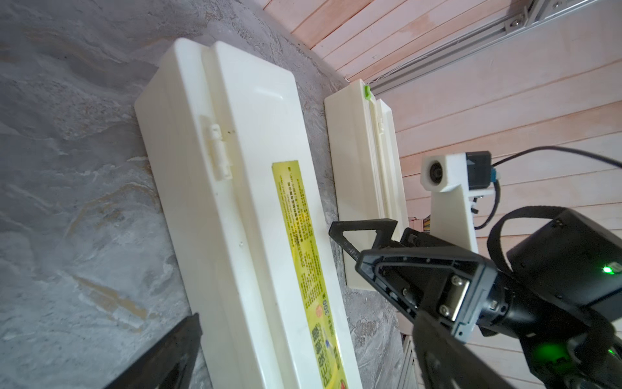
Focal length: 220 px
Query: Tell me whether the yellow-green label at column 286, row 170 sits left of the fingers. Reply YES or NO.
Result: YES
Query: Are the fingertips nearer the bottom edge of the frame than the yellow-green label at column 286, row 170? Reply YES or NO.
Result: YES.
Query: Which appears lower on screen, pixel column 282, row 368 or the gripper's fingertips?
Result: Pixel column 282, row 368 is lower in the camera image.
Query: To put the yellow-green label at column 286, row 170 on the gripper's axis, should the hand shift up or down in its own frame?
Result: Move up.
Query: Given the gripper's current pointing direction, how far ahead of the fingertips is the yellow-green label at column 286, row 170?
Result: 0.080 m along the approach axis.
